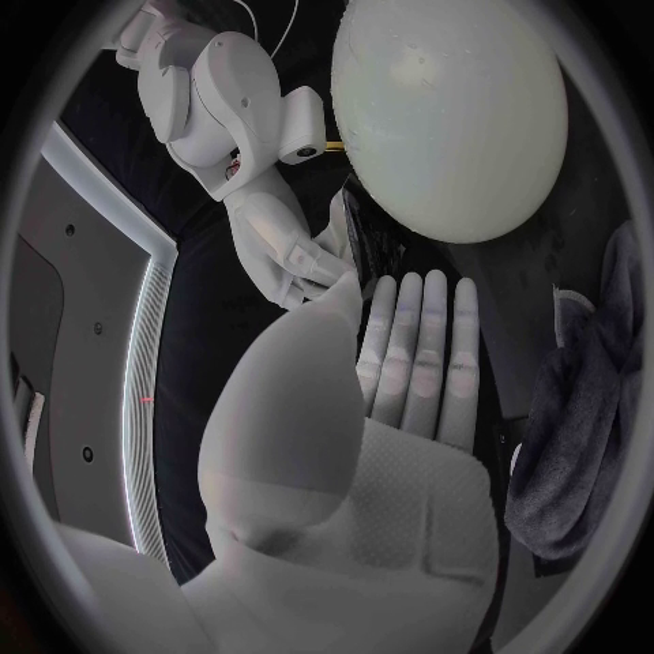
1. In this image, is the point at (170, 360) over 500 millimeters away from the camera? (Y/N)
Y.
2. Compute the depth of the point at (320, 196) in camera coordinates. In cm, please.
75.9 centimeters.
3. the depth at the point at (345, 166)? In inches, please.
30.0 inches.
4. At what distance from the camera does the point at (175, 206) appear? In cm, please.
92.9 centimeters.
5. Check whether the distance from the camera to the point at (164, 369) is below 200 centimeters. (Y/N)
Y.
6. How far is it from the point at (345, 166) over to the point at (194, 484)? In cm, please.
140.5 centimeters.
